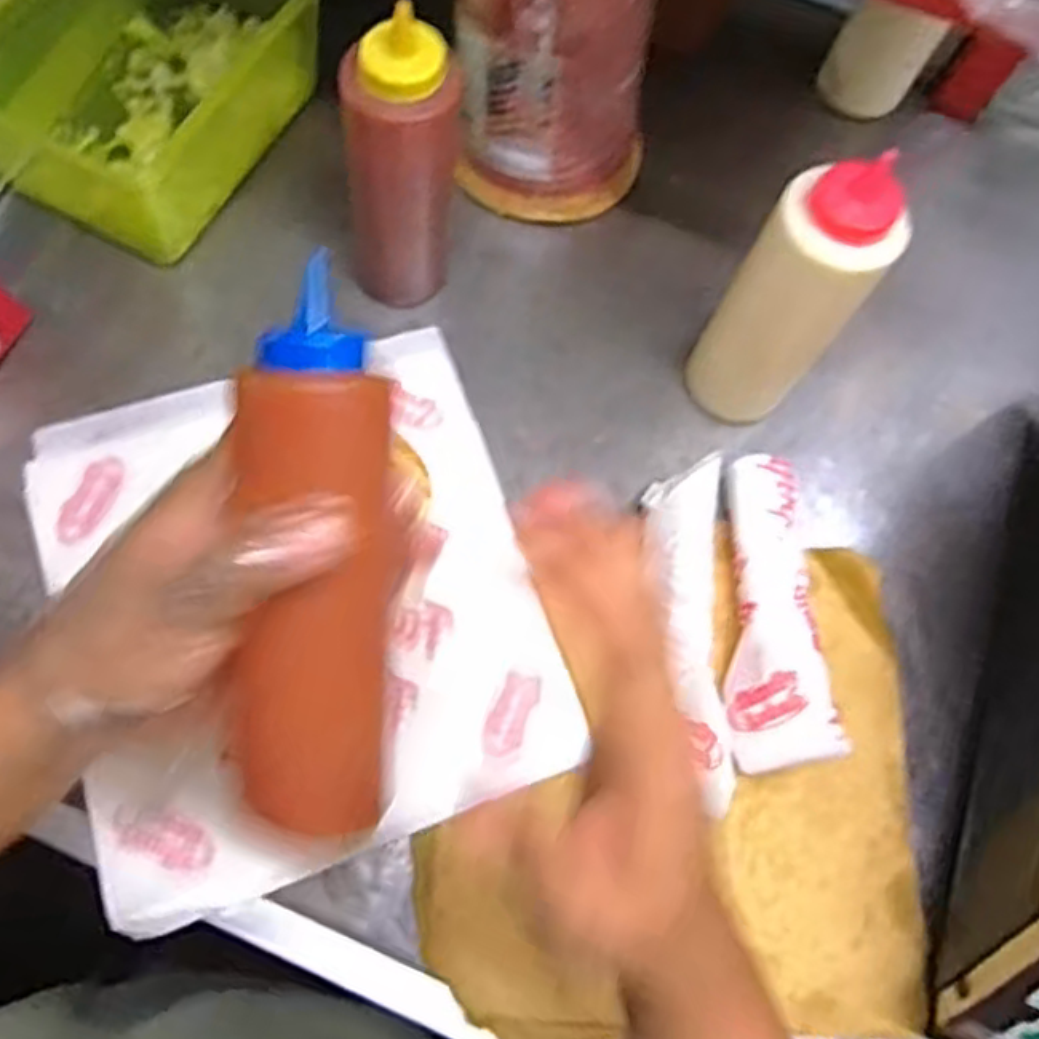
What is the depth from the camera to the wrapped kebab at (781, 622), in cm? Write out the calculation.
Edges: (735, 460), (793, 768)
Actual size parallel to the image plane ≈ 17.0 cm
Size in the image = sqrt((793 - 735)^2 + (768 - 460)^2) = 313 px
Focal length ≈ 960 px
Distance from the camera = focal length * actual size / size in the image = 960 * 17.0 / 313 = 52.1 cm
